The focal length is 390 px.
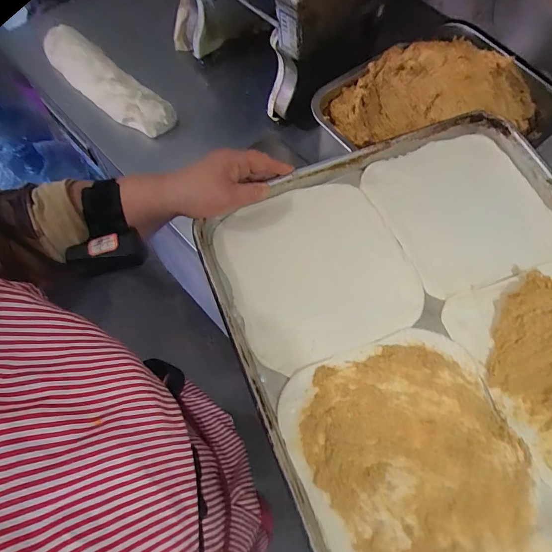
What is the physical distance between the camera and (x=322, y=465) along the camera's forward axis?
340mm

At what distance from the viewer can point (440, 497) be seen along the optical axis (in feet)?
1.09

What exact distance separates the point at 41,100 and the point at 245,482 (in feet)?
3.17

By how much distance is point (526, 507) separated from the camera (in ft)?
1.09

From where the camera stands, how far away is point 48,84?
797 mm

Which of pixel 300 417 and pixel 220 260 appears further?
pixel 220 260

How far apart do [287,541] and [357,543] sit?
98.9cm

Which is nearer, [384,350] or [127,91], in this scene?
[384,350]

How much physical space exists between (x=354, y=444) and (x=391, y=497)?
0.05m

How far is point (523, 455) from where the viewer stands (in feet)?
1.13

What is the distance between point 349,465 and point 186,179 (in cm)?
30.1

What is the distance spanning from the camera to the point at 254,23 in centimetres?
73.3

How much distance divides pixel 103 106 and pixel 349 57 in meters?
0.46

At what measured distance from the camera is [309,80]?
65.4 centimetres

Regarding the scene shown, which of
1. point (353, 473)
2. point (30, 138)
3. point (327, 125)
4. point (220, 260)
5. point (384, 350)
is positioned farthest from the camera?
point (30, 138)

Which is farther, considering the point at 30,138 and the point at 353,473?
the point at 30,138

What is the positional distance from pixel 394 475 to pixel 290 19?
1.865 feet

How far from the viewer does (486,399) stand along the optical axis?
36.2cm

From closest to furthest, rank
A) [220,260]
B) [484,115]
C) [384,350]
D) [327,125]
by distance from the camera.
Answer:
[384,350], [220,260], [484,115], [327,125]

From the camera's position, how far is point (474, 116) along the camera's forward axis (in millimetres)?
479

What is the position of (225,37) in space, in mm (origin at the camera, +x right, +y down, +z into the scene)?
(-113, -532, 859)

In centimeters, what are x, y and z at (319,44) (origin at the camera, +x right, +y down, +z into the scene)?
(6.9, -36.6, 60.9)

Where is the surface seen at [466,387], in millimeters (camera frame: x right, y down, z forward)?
(181, 106, 366)
